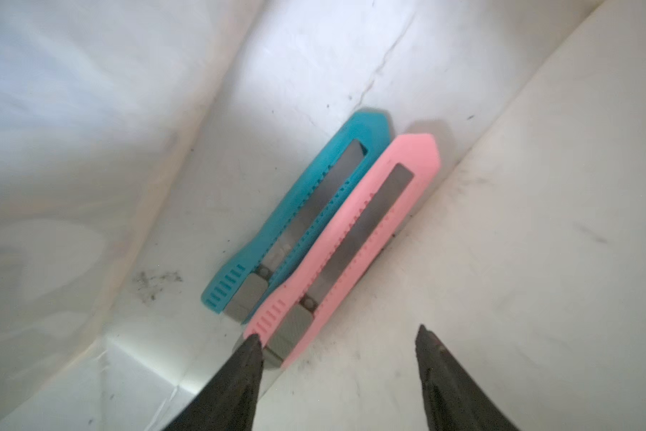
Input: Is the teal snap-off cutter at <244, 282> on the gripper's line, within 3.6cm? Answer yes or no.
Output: No
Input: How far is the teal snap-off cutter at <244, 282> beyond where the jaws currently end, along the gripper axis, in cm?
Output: 5.1
